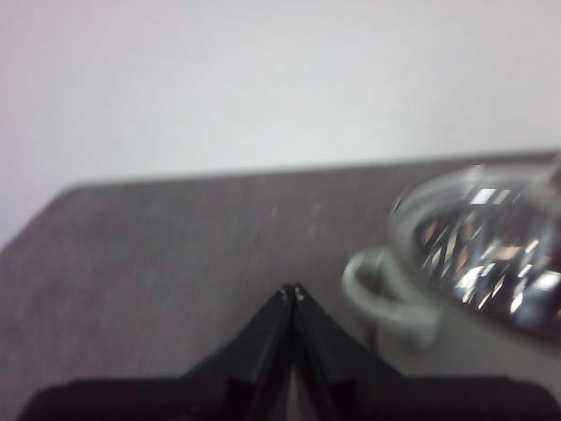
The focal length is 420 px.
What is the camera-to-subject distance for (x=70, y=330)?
1.377 feet

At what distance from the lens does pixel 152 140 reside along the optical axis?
0.791 m

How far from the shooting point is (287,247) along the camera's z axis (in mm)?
549

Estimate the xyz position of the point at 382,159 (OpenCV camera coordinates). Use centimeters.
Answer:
(21.2, -10.5, 86.2)

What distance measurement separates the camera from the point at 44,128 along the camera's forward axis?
759 millimetres

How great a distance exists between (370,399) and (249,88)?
0.756m

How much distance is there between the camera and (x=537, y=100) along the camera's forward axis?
0.842 metres

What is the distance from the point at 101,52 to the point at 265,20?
27.8cm

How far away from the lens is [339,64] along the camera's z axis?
30.05 inches

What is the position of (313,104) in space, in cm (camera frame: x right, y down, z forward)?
(6.3, -20.1, 79.3)

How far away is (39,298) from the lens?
0.469 meters

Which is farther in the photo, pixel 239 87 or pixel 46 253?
pixel 239 87

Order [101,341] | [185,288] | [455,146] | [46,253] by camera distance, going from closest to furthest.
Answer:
1. [101,341]
2. [185,288]
3. [46,253]
4. [455,146]

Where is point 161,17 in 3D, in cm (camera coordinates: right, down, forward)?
(-19.4, -31.5, 69.5)

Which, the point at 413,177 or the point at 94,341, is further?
the point at 413,177

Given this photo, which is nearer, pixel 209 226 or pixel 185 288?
pixel 185 288

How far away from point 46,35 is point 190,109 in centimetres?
24.7

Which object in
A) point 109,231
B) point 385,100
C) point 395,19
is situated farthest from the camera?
point 385,100

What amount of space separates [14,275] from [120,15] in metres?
0.434

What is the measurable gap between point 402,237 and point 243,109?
22.03 inches

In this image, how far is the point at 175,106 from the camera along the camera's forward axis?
2.514ft

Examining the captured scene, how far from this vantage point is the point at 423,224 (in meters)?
0.332

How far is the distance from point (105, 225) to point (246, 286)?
0.280 meters
